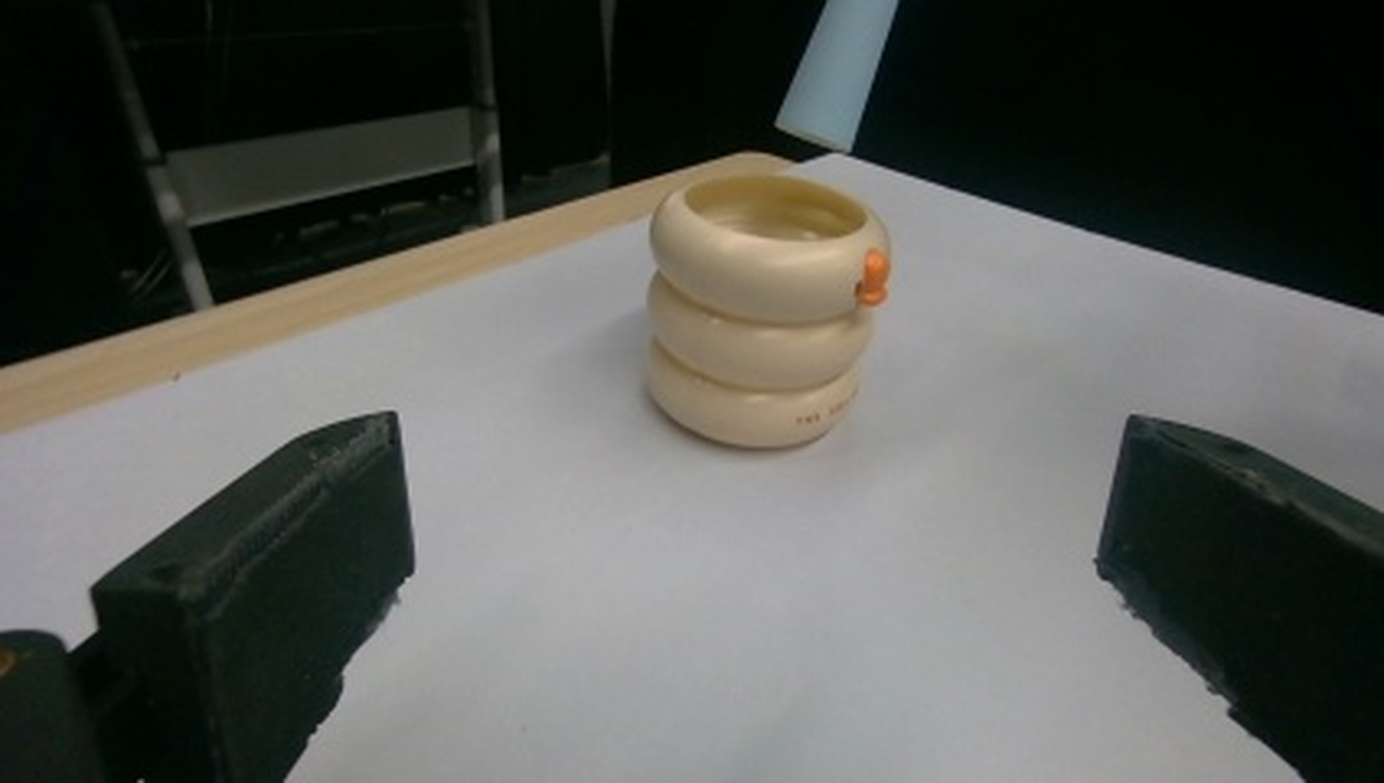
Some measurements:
**Estimate the holder near column 762, row 308's real width, not how big it looks in the image. (Unit: inches)**
3.8

